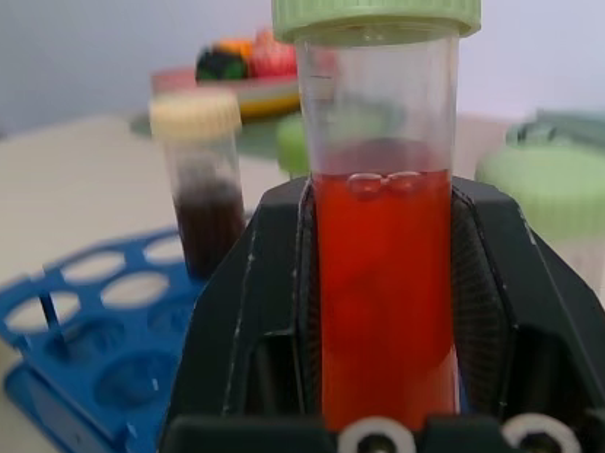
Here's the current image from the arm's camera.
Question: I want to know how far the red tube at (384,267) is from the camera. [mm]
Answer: From where the picture was taken, the red tube at (384,267) is about 89 millimetres away.

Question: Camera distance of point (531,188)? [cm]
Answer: The estimated depth of point (531,188) from the camera is 9.9 centimetres.

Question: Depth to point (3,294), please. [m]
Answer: Relative to the camera, point (3,294) sits at a depth of 0.244 metres.

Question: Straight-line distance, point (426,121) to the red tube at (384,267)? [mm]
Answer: Between point (426,121) and the red tube at (384,267), the distance is 23 millimetres.

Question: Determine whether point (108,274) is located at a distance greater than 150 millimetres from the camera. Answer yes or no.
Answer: Yes.

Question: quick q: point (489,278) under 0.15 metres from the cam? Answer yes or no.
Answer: Yes.

